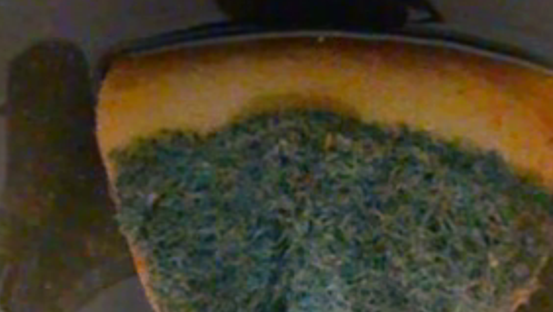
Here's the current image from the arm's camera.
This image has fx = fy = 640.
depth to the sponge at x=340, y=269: 7.6 cm.
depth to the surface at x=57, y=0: 8.6 cm.
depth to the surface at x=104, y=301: 10.6 cm.
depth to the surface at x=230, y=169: 7.5 cm.
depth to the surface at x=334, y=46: 7.5 cm.
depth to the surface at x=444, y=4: 8.5 cm.
